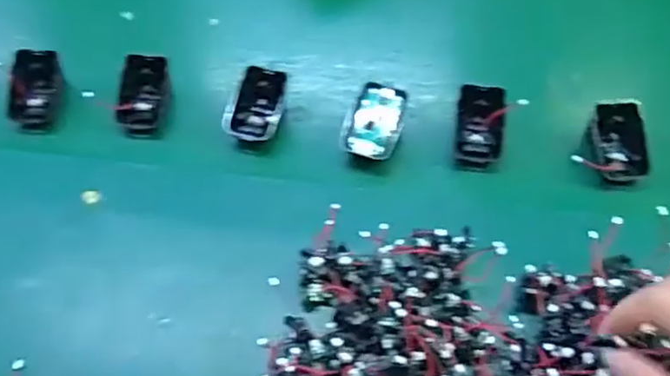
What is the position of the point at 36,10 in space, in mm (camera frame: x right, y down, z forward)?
(-593, -352, 1292)

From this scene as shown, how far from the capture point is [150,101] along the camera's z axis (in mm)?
603

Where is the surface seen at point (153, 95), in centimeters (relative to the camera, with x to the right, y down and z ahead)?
(-17.0, -8.6, 61.0)

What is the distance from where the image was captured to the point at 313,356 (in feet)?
1.433

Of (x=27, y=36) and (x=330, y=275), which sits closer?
(x=330, y=275)

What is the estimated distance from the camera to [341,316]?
46.6 cm

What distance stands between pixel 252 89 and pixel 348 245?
0.179 m

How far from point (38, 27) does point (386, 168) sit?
1.001 meters

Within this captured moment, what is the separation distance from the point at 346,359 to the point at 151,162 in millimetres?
252

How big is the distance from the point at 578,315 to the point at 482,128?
0.622ft

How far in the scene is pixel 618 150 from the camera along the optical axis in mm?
569

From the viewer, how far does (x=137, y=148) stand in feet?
1.911

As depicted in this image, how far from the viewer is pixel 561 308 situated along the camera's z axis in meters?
0.470

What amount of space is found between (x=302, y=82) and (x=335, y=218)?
16.2 cm

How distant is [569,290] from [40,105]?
1.587 feet

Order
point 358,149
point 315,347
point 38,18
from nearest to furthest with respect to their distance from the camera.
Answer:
point 315,347 < point 358,149 < point 38,18

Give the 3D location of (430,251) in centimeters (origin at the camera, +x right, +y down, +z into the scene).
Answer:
(7.3, 4.8, 49.5)

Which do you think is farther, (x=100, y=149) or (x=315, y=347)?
(x=100, y=149)

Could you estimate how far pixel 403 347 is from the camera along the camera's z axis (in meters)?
0.430

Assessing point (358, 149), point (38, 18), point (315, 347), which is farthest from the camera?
point (38, 18)

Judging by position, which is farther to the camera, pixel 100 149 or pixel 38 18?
pixel 38 18

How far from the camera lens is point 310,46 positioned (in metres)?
0.663

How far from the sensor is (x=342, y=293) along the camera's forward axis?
0.481 meters
